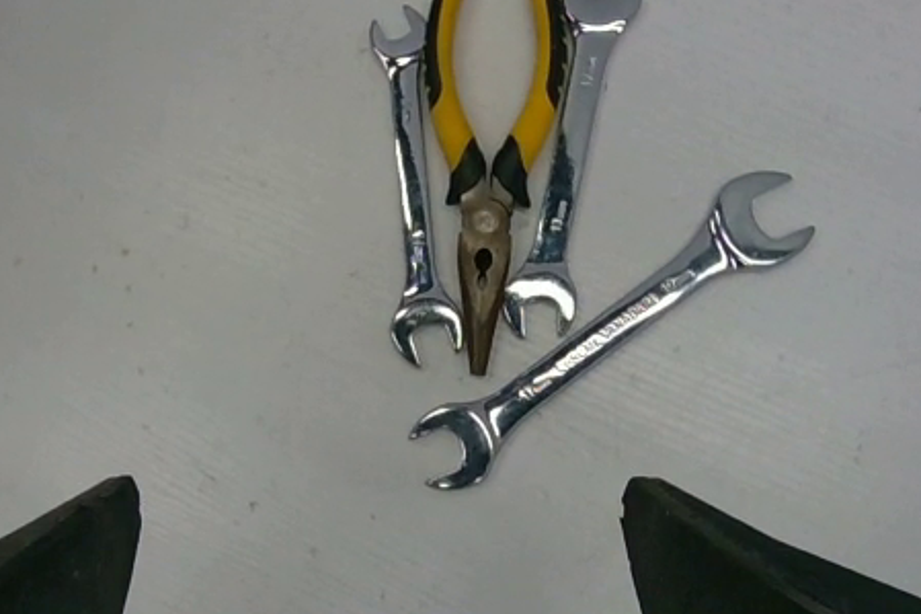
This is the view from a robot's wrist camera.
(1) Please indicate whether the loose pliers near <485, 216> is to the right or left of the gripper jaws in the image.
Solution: right
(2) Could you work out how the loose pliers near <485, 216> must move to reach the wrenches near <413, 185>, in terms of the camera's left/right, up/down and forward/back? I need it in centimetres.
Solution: left by 2.8, then up by 1.5, then forward by 1.4
